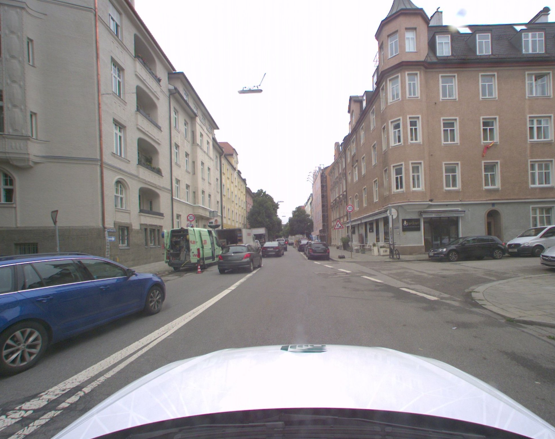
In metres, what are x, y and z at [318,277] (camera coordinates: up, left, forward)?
(-2.35, -1.71, 11.08)

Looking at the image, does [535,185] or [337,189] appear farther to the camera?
[337,189]

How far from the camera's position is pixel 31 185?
16637mm

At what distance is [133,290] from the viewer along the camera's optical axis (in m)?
5.56

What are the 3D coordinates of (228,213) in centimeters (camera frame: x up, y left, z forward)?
(92, 873, 5199)

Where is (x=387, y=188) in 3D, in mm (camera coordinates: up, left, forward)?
(2467, -8889, 21819)

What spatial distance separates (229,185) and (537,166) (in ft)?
147

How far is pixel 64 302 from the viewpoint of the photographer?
4252 millimetres

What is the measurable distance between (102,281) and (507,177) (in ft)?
83.6

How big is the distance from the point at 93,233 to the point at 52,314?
15.1 m

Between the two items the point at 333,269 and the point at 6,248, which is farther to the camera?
the point at 6,248

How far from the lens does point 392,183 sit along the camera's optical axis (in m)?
20.6

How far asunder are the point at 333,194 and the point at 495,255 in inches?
1418

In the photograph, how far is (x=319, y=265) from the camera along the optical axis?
16.3m

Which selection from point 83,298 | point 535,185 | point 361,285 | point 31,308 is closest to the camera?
point 31,308

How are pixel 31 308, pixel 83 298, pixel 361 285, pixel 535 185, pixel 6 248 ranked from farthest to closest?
pixel 535 185 → pixel 6 248 → pixel 361 285 → pixel 83 298 → pixel 31 308

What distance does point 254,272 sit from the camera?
1414cm

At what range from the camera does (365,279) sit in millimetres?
10035

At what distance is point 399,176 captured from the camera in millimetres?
20289

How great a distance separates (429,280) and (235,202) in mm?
52324

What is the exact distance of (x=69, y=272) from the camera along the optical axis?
15.1ft

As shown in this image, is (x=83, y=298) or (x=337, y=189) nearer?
(x=83, y=298)

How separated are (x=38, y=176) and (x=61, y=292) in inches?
645
